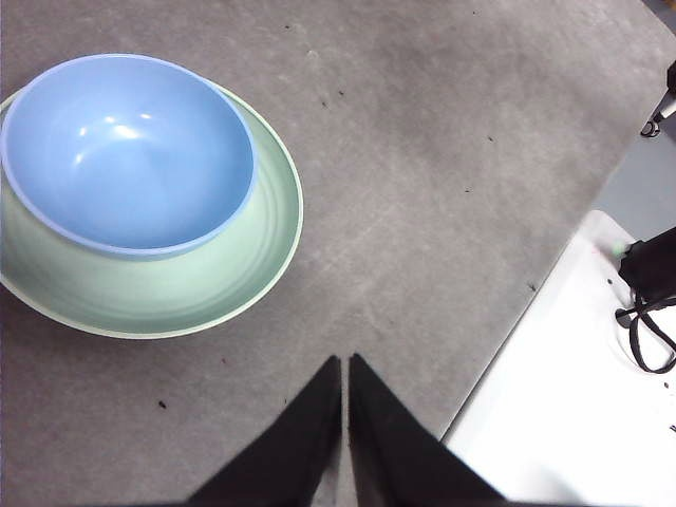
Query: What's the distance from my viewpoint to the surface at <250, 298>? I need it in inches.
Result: I'd say 11.6in.
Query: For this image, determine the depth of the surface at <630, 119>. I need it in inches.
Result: Roughly 24.2in from the viewpoint.
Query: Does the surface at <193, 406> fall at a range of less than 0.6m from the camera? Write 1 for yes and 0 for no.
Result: 1
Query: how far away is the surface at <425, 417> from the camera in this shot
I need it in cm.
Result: Approximately 34.7cm.
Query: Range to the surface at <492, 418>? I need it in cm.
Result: Around 36.6cm.
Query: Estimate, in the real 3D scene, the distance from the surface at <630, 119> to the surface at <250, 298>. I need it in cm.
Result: Roughly 56.4cm in a straight line.
